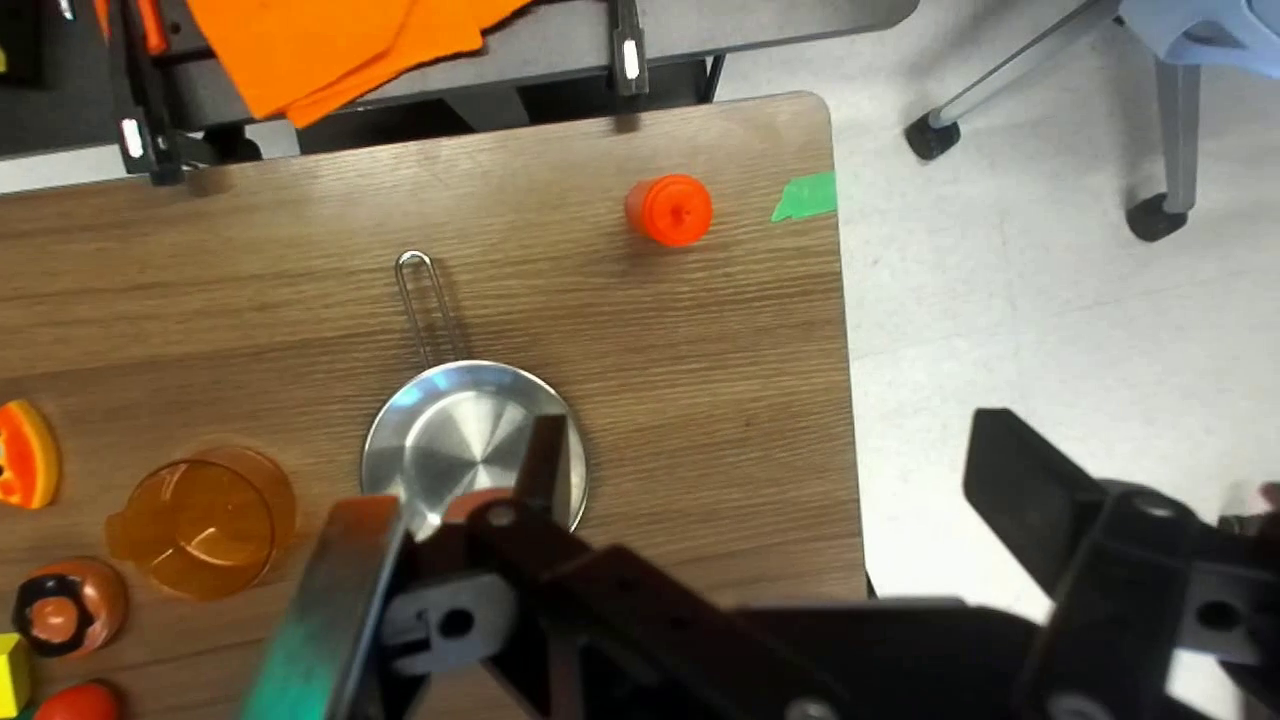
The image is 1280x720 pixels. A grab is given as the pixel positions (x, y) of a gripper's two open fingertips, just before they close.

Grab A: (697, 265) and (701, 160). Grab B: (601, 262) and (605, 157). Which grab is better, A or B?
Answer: A

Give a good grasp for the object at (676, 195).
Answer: [[621, 213], [722, 212]]

